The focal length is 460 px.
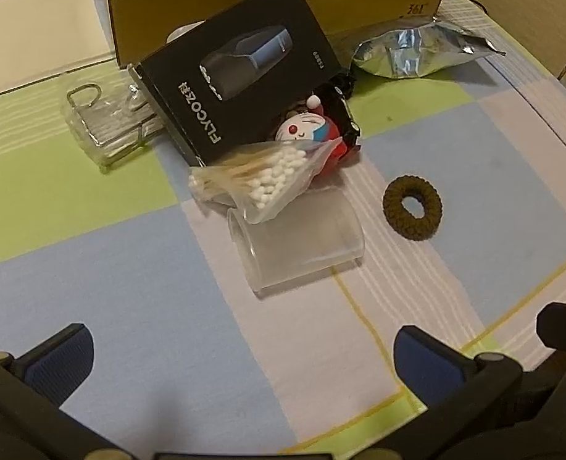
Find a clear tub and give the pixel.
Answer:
(297, 246)

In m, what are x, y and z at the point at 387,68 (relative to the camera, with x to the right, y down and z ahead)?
(0.094, -0.140, 0.378)

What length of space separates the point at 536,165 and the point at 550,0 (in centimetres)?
72.5

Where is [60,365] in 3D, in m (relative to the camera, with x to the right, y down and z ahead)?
(-0.059, 0.037, 0.109)

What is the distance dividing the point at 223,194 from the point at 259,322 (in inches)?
3.18

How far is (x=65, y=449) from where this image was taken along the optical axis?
60mm

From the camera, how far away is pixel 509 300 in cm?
29.8

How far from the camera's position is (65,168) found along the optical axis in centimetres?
30.4

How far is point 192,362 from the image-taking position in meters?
0.25

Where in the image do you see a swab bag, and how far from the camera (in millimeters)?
[257, 181], 254 millimeters

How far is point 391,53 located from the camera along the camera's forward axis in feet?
1.20

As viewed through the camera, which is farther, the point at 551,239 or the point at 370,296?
the point at 551,239

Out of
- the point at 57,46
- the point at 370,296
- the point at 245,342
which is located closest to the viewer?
the point at 245,342

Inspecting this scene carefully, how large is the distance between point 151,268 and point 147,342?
4.8 centimetres

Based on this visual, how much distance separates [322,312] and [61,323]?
157 millimetres

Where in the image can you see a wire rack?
(109, 122)

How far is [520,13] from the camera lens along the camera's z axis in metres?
0.90

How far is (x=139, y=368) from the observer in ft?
0.79

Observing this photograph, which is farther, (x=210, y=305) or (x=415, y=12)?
(x=415, y=12)

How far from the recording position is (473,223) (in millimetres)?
329
